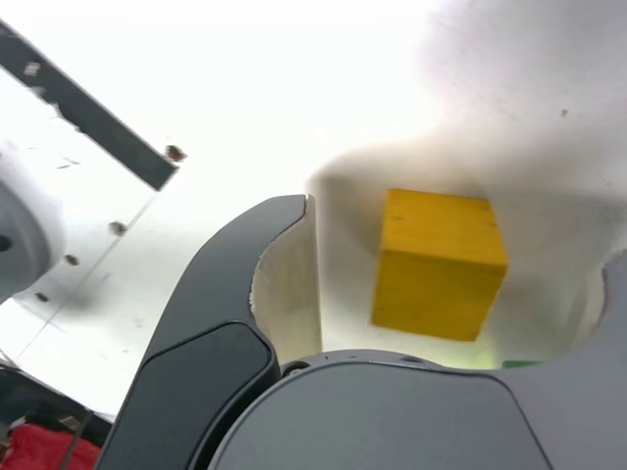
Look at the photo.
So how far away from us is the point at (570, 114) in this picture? Approximately 124 mm.
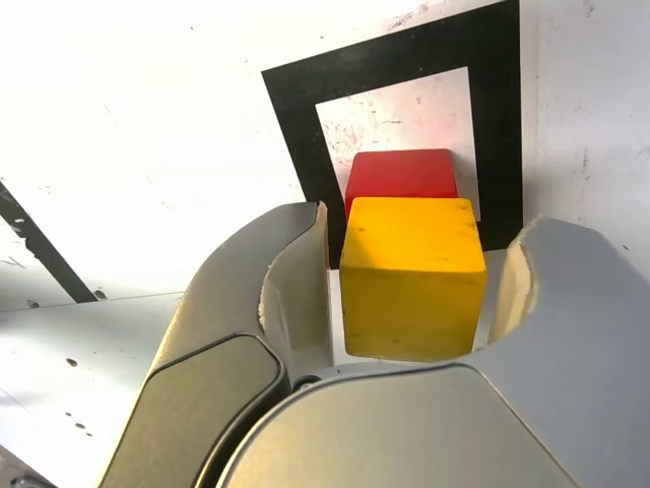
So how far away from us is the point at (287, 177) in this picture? Approximately 190 mm.
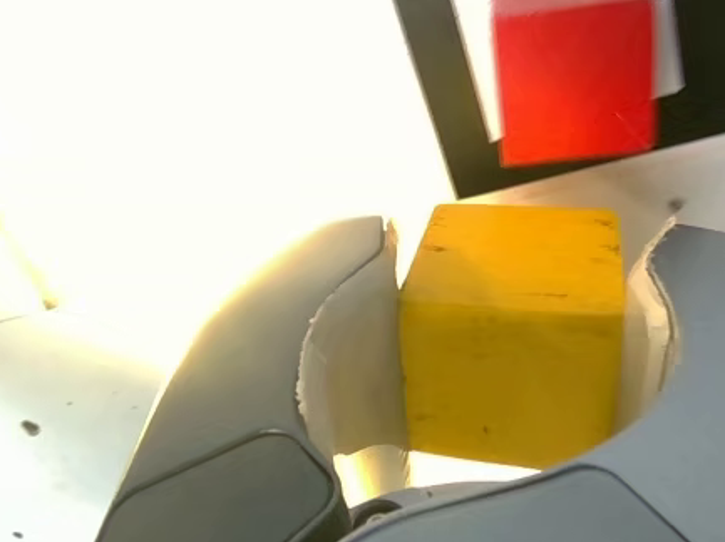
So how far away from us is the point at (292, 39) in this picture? Approximately 216 mm.
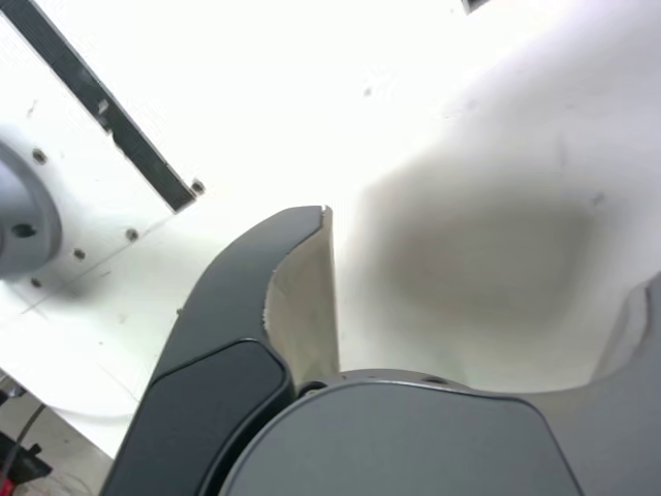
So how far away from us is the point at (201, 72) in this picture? Approximately 201 mm.
